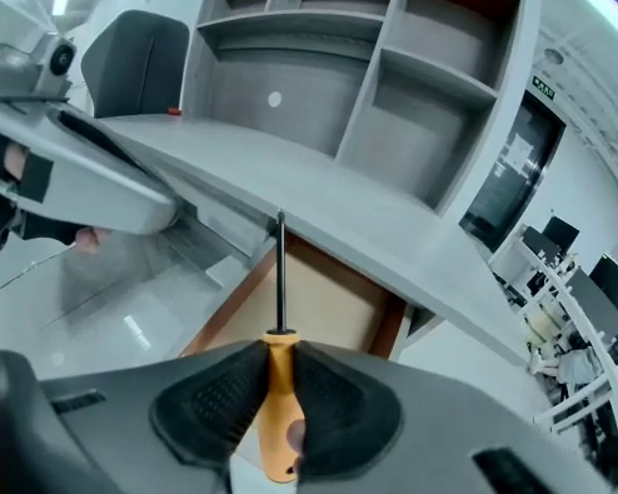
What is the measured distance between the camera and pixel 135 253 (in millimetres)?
675

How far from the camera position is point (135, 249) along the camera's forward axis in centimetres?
67.4

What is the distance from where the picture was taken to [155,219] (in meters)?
0.077

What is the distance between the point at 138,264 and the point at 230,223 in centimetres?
82.9

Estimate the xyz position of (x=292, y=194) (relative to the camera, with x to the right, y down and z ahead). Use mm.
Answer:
(-16, -51, 176)

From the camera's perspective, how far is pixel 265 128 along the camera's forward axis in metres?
0.570

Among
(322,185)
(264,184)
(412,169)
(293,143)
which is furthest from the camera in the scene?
(293,143)

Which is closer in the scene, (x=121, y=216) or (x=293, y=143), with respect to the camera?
(x=121, y=216)

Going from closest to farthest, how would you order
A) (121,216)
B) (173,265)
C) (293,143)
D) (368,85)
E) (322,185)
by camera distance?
(121,216) → (322,185) → (368,85) → (293,143) → (173,265)

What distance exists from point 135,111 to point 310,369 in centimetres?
95.7

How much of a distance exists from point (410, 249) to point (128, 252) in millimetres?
1068

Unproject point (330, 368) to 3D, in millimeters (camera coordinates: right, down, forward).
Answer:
(10, 52, 72)

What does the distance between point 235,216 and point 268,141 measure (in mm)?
277

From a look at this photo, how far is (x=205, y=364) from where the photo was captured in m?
0.059

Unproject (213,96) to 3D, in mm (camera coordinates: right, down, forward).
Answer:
(-362, -608, 577)

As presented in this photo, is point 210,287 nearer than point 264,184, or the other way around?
point 264,184

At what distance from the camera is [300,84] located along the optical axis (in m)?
0.467

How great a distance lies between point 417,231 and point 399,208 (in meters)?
0.076

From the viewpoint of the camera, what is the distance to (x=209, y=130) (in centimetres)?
36.6

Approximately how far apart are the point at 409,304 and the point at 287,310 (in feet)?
0.504

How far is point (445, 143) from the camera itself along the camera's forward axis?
0.391 m

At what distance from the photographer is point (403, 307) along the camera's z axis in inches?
8.40

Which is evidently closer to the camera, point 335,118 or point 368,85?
point 368,85
